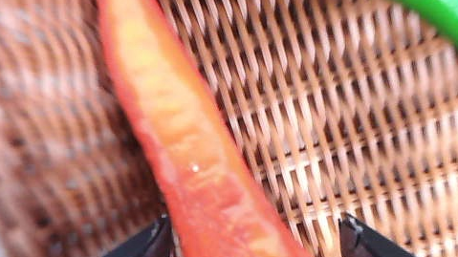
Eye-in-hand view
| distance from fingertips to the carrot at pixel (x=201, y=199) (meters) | 0.02 |
